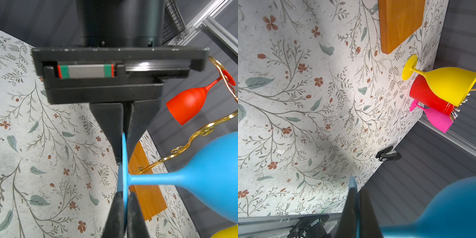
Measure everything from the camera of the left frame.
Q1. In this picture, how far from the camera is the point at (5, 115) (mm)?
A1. The camera is 274 mm from the point at (5, 115).

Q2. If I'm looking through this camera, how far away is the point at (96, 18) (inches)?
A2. Roughly 3.0 in.

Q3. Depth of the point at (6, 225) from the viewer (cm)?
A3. About 19.7 cm from the camera.

